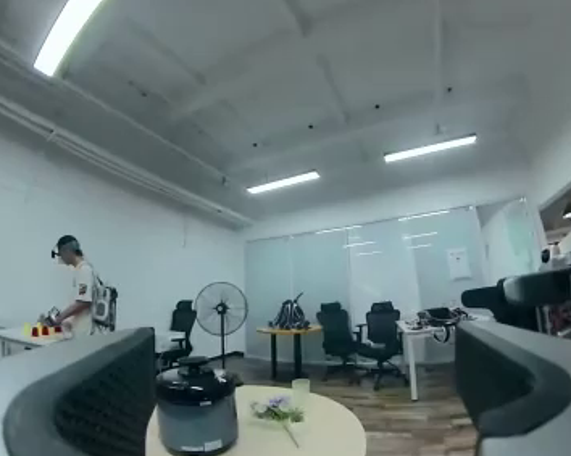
Is it the surface at (345, 266) or the cooker near (197, 411) that's farther from the camera?
=> the surface at (345, 266)
What is the distance between the camera and the surface at (128, 232)?
=> 3.39 m
The surface at (305, 63) further away than the surface at (408, 297)? Answer yes or no.
=> no
Identify the one closer to the camera: the surface at (97, 197) or the surface at (191, 131).
=> the surface at (97, 197)
From where this photo was taken, how far away is the surface at (199, 45)?
=> 2.38 m
